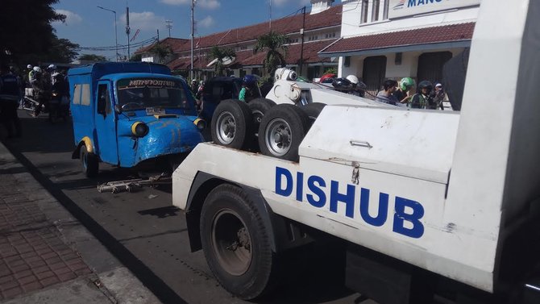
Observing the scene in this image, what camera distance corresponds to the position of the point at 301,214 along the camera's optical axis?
9.20 feet

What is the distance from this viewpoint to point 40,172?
823 centimetres

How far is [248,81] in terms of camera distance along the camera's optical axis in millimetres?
10062

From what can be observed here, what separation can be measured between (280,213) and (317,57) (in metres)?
22.0

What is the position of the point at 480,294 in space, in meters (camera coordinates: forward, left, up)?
(2.11, -1.08, -0.73)

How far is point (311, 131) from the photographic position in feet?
8.96

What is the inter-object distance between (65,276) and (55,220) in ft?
5.09

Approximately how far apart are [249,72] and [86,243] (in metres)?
29.6

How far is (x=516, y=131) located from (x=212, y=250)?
2686 mm

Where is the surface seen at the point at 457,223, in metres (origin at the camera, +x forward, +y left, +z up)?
(1.95, -0.89, -0.34)

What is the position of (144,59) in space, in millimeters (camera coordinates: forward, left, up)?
(56781, 17356, 12835)

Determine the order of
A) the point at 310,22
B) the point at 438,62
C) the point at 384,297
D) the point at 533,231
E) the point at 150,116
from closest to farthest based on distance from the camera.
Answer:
the point at 533,231 < the point at 384,297 < the point at 150,116 < the point at 438,62 < the point at 310,22

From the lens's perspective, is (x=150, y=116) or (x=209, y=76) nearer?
(x=150, y=116)

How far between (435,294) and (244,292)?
1573mm

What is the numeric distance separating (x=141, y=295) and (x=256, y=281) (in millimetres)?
945

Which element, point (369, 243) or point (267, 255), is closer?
point (369, 243)

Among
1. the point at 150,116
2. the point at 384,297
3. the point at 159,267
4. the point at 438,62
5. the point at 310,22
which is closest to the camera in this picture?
the point at 384,297

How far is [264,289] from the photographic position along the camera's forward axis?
324cm

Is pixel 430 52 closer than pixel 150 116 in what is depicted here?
No

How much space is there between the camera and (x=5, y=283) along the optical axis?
3.53 m

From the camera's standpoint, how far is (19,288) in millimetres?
3459

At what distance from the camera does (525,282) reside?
1.93 meters

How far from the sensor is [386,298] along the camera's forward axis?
2500 millimetres
